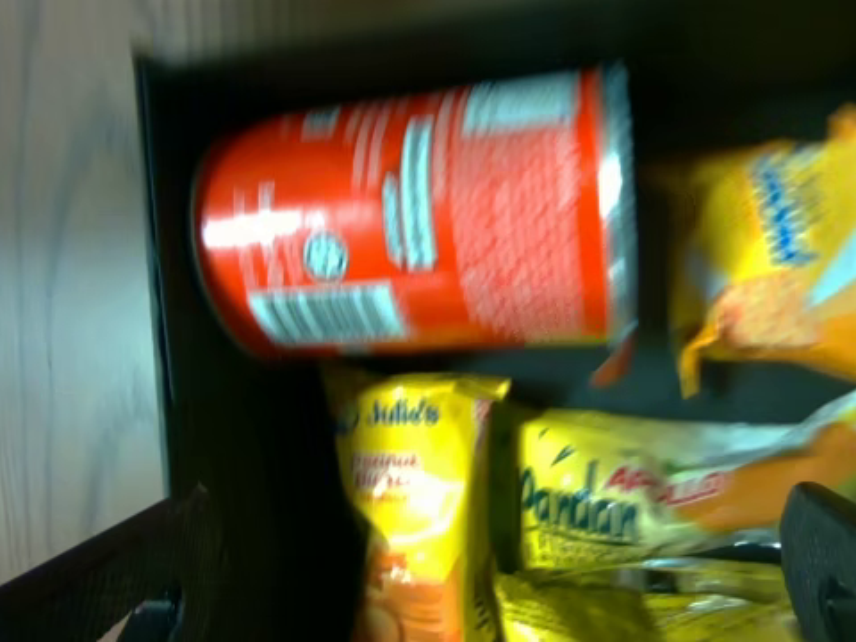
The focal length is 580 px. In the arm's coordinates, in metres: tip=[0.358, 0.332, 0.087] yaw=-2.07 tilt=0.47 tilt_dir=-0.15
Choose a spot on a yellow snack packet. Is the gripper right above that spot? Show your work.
Yellow snack packet: pixel (621, 489)
Where the gripper would land: (533, 445)
Error right in the image ≈ 0.024 m
Error up in the image ≈ -0.009 m
Image right, in the arm's axes = (cos(yaw), sin(yaw)) = (cos(-2.07), sin(-2.07)) = (-0.479, -0.878)
Image up, in the arm's axes = (-sin(yaw), cos(yaw)) = (0.878, -0.479)
Move = error right × image right + error up × image up = 0.024 × (-0.479, -0.878) + (-0.009) × (0.878, -0.479) = (-0.019, -0.017) m
Goal = tip + move = (0.358, 0.332) + (-0.019, -0.017) = (0.339, 0.315) m
Distance to move = √((-0.019)² + (-0.017)²) = 0.025 m
Lined up (within 0.02 m)? 0.025 ≥ 0.02, so no
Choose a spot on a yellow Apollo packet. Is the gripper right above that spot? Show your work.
Yellow Apollo packet: pixel (778, 250)
Where the gripper would land: (533, 445)
Error right in the image ≈ 0.061 m
Error up in the image ≈ 0.053 m
Image right, in the arm's axes = (cos(yaw), sin(yaw)) = (cos(-2.07), sin(-2.07)) = (-0.479, -0.878)
Image up, in the arm's axes = (-sin(yaw), cos(yaw)) = (0.878, -0.479)
Move = error right × image right + error up × image up = 0.061 × (-0.479, -0.878) + 0.053 × (0.878, -0.479) = (0.017, -0.079) m
Goal = tip + move = (0.358, 0.332) + (0.017, -0.079) = (0.375, 0.253) m
Distance to move = √(0.017² + (-0.079)²) = 0.081 m
Lined up (within 0.02 m)? 0.081 ≥ 0.02, so no
